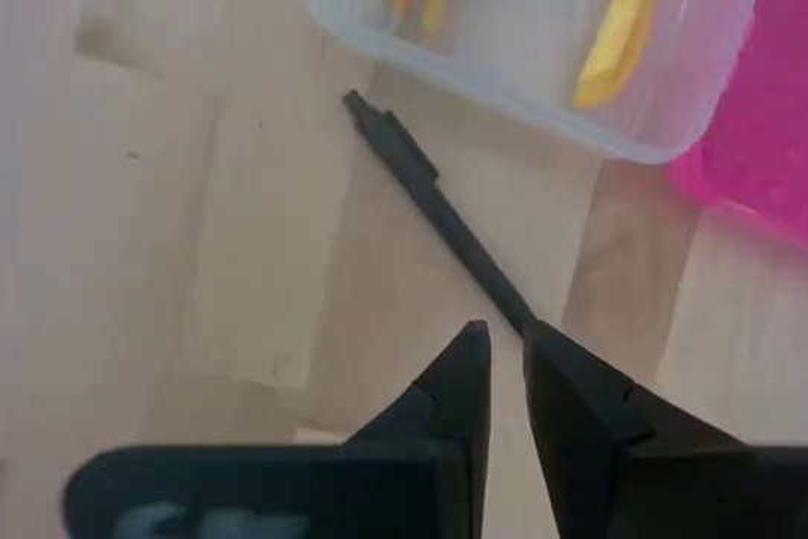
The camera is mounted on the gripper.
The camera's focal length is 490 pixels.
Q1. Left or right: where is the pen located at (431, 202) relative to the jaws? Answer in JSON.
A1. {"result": "left"}

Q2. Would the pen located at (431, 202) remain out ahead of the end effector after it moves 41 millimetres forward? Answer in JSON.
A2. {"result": true}

